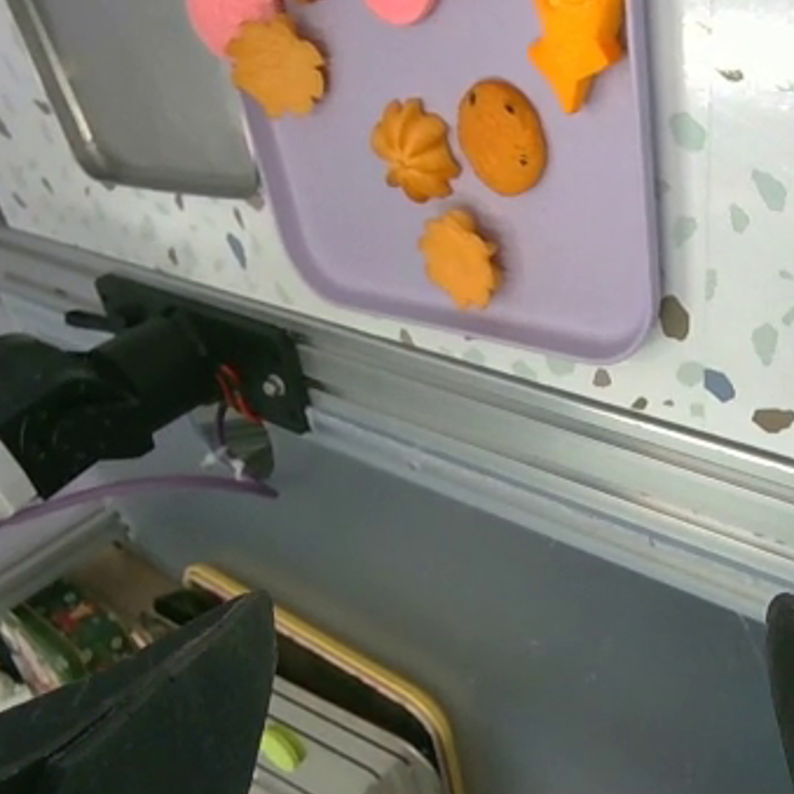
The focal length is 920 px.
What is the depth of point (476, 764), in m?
0.699
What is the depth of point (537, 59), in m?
0.322
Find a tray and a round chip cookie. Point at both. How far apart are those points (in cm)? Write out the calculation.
Tray: pixel (579, 247), depth ≈ 37.0 cm
Round chip cookie: pixel (500, 134), depth ≈ 35.5 cm
Difference across the image ≈ 5.0 cm
Depth difference = 37.0 − 35.5 = 1.5 cm
Straight-line distance = √(difference across the image² + depth difference²) = √(5.0² + 1.5²) = 5.2 cm
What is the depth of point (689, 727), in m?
0.502
